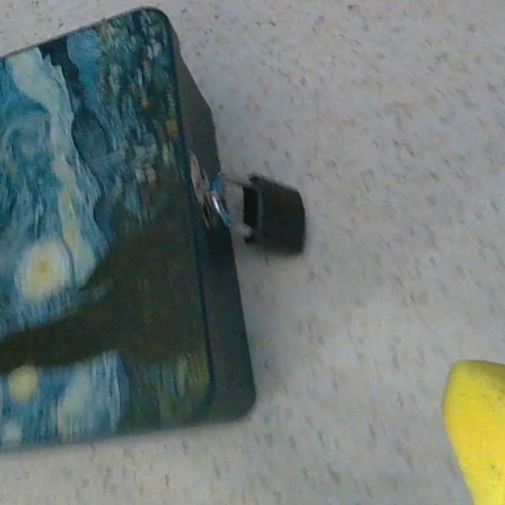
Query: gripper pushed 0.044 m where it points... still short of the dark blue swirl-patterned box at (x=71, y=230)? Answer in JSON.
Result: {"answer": true}
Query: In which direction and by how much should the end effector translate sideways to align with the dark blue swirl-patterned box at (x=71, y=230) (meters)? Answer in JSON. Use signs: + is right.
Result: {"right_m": -0.047}
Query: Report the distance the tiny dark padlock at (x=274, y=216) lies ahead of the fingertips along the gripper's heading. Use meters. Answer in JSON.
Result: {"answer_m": 0.129}
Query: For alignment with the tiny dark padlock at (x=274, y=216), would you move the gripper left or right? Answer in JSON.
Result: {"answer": "right"}
